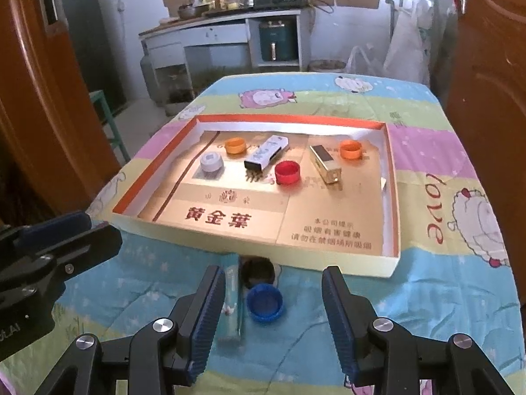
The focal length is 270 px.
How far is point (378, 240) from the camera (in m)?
0.25
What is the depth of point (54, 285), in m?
0.09
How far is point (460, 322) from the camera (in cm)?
17.8
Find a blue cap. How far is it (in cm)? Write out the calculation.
Pixel: (264, 299)
Edge pixels: (246, 303), (283, 303)
Span in pixels = 283 - 246 = 37 px
Physical span ≈ 3.0 cm
Depth = focal length × physical span / span in pixels = 270 × 3.0 / 37 = 21.9 cm
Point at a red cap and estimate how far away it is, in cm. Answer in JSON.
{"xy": [289, 169], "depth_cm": 32.7}
